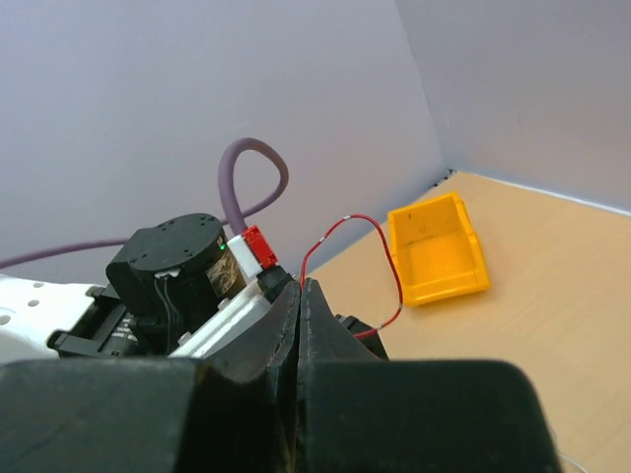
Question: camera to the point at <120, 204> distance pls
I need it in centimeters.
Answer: 63.4 centimeters or so.

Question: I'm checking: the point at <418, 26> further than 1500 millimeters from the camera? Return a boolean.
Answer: false

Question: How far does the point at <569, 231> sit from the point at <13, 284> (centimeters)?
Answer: About 65.8 centimeters.

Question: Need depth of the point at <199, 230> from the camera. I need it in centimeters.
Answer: About 23.1 centimeters.

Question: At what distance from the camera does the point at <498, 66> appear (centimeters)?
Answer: Around 58.9 centimeters.

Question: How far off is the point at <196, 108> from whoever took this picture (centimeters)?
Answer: Roughly 62.9 centimeters from the viewpoint.

